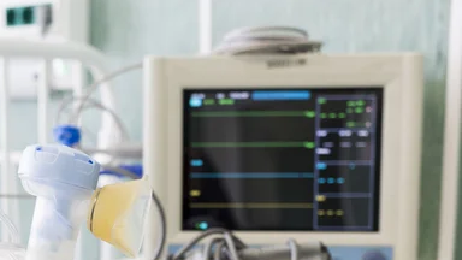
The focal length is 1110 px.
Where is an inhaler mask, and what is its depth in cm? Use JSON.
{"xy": [120, 214], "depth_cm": 89.4}
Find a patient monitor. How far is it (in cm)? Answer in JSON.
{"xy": [291, 152], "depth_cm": 133.8}
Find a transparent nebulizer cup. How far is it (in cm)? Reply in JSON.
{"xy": [73, 207], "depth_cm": 89.7}
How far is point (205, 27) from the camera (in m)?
1.66
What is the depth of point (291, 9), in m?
1.55
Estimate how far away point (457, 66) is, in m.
1.40
